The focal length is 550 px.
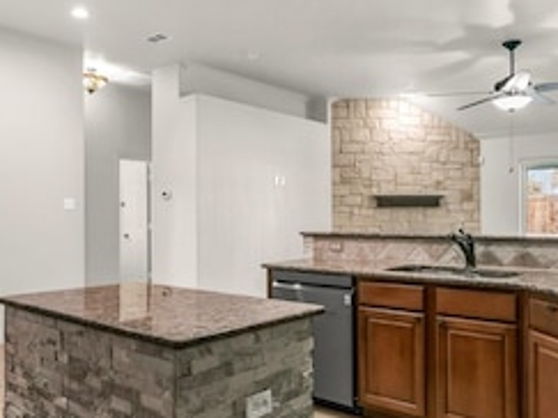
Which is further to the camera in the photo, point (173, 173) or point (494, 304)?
point (173, 173)

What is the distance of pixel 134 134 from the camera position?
732 centimetres

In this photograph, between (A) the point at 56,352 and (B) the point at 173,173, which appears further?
(B) the point at 173,173

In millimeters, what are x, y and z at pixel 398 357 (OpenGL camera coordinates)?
(631, -803, -2960)

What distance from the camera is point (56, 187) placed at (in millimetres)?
5121

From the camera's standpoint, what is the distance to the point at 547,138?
845cm

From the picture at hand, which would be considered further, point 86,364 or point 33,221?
point 33,221

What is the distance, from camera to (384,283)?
3.02m

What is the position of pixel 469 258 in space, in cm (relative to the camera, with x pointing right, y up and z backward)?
(111, -30, -327)

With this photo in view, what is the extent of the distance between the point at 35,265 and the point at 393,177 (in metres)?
4.91

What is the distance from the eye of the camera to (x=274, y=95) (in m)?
7.01

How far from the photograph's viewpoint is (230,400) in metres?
1.52

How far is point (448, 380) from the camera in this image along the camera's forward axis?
2.79 meters

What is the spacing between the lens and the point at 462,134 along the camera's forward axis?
27.9 feet

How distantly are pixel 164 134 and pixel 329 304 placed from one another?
3.36 metres

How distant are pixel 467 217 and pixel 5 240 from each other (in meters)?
6.30

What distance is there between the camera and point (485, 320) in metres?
2.70

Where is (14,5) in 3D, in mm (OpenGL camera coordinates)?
(-2098, 1596, -4230)

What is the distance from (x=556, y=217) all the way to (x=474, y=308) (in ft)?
21.6

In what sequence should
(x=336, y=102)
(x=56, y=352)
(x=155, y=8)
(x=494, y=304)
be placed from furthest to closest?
1. (x=336, y=102)
2. (x=155, y=8)
3. (x=494, y=304)
4. (x=56, y=352)

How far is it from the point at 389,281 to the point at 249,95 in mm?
4183

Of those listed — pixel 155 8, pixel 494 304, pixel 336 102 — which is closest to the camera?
pixel 494 304

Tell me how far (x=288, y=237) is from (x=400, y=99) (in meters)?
2.64
